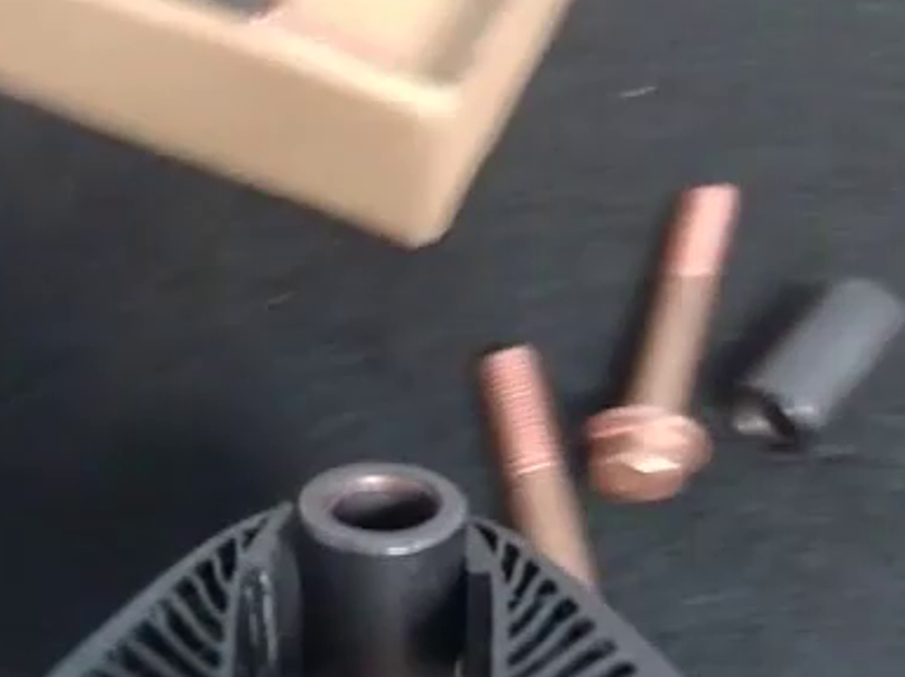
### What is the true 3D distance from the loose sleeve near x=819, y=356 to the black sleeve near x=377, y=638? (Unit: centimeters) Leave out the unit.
13.4

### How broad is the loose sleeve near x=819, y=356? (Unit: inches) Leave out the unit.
0.7

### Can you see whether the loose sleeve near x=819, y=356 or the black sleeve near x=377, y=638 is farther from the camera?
loose sleeve

